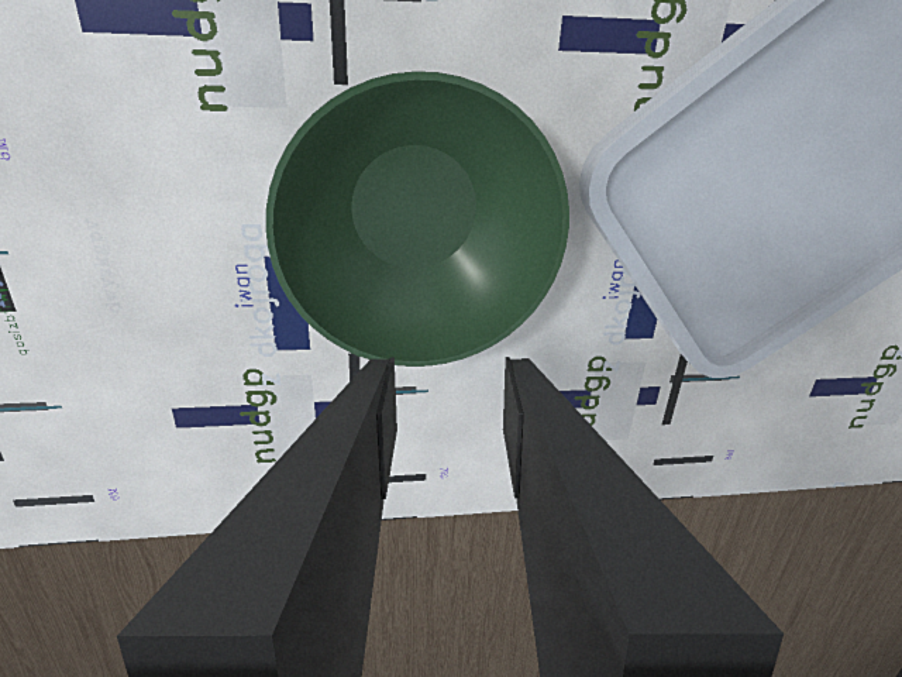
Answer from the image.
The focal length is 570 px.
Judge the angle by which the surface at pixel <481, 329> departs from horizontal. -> 65 degrees.
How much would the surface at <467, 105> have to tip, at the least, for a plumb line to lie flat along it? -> 33 degrees.
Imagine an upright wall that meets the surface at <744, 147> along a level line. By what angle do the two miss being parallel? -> 90 degrees.
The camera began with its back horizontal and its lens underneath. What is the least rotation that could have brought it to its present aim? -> 30 degrees.
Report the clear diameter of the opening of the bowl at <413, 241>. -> 0.094 m.
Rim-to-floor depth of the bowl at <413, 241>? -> 0.032 m.
